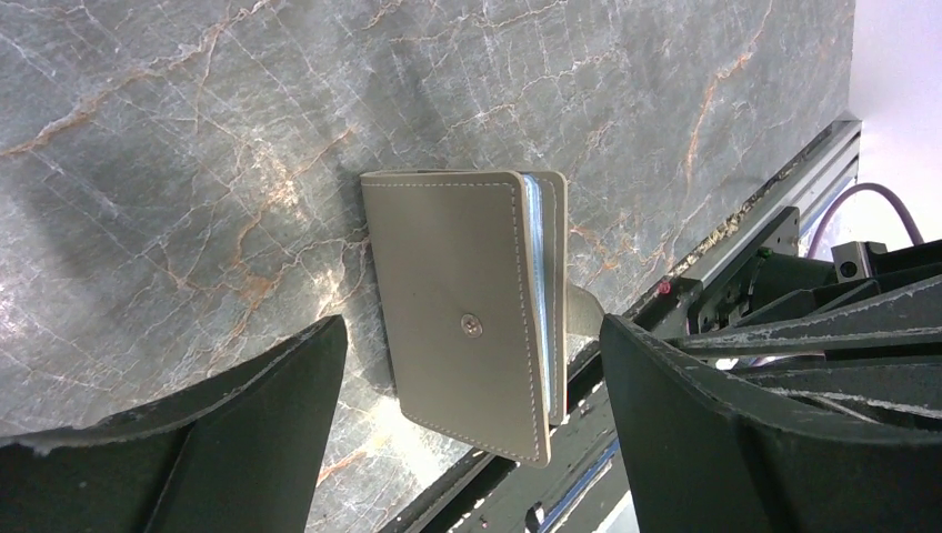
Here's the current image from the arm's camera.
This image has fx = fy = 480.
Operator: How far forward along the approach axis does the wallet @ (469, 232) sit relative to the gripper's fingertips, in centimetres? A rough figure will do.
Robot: In the pointing direction, the distance still to close between the jaws and the wallet is 3 cm.
